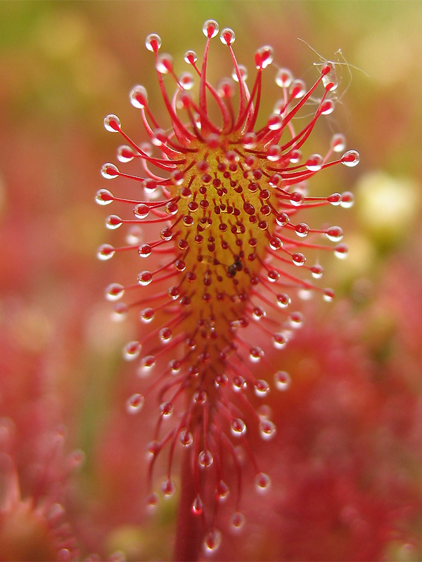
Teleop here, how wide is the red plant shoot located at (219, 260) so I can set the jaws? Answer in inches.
0.4in
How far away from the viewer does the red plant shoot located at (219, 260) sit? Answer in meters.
0.039m
